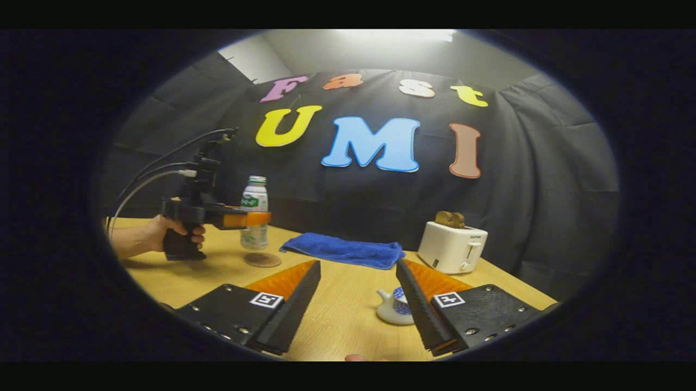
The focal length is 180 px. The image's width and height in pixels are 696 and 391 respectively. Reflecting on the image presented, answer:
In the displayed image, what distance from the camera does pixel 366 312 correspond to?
23.3 cm

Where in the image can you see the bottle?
(255, 195)

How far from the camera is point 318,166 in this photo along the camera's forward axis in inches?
25.42

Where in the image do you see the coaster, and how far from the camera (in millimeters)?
(262, 259), 372 millimeters

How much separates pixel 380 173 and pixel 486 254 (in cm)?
57.9

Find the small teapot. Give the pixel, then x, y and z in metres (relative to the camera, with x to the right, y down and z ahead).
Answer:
(395, 307), at (0.065, 0.172, 0.195)

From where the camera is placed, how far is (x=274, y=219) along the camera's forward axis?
2.254 feet

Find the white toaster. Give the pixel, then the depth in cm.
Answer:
[453,247], 36.7 cm

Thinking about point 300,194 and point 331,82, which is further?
point 331,82

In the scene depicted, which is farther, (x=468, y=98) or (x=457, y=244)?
(x=468, y=98)

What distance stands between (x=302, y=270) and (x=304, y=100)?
0.933 meters

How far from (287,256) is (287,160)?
0.441 meters

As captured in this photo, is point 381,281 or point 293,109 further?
point 293,109

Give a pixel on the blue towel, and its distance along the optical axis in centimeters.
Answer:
[343, 249], 47.9 centimeters

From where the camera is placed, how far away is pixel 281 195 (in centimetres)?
66.8

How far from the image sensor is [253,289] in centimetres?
8.3

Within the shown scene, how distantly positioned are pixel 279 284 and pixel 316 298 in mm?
217

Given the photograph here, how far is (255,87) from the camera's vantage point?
0.767 metres

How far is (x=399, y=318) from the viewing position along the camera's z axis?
18.3 centimetres

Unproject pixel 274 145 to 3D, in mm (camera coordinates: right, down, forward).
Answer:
(-328, -274, 684)

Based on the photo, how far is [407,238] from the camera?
59.4 centimetres

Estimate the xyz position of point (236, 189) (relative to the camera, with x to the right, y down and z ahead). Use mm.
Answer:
(-541, -59, 711)
